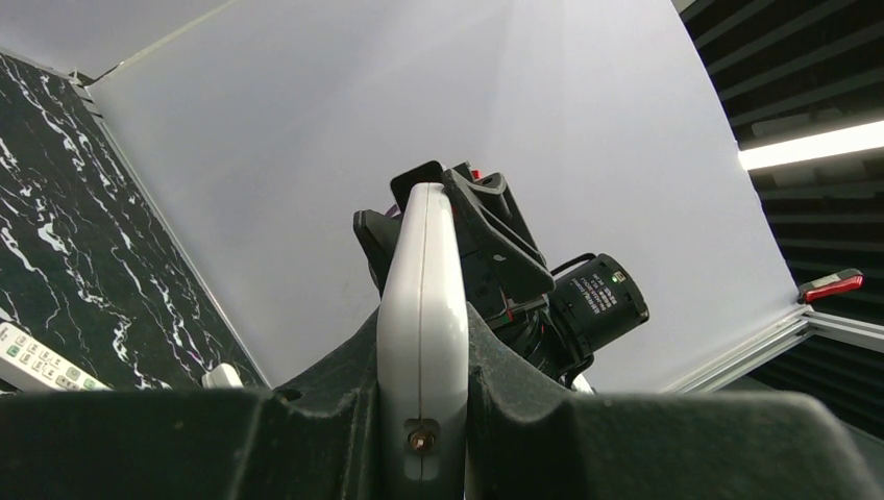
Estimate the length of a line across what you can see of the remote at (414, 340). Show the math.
True size ~ 1.7 cm
Edges: (376, 340), (468, 340)
Size in pixels = 468 - 376 = 92 px
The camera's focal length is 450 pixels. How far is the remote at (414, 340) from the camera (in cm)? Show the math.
Depth = focal length * true size / size in pixels = 450 * 1.7 / 92 = 8.3 cm
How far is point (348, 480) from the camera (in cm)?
6.6
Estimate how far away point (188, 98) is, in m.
0.813
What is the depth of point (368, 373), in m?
0.087
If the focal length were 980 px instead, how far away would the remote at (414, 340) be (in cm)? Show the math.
Depth = focal length * true size / size in pixels = 980 * 1.7 / 92 = 18.1 cm
